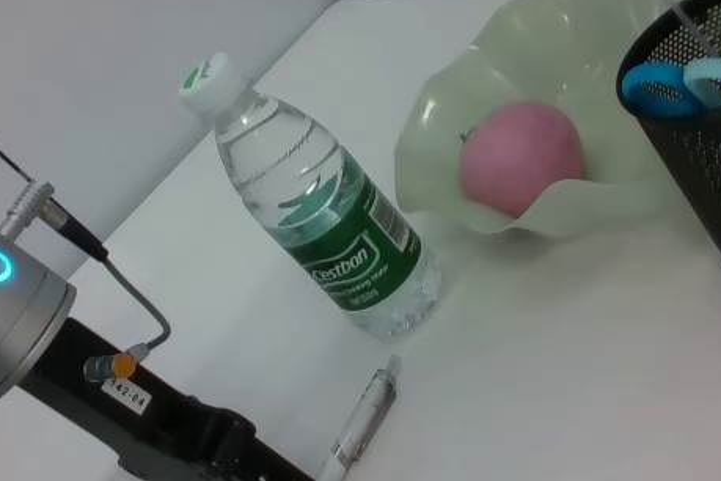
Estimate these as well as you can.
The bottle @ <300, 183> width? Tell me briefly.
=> The real-world width of the bottle @ <300, 183> is close to 2.3 in.
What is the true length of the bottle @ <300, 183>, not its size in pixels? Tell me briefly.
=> Measured along its longest side, the bottle @ <300, 183> is about 7.0 in.
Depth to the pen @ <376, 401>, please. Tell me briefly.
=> From the lens, the pen @ <376, 401> is about 18.9 in away.
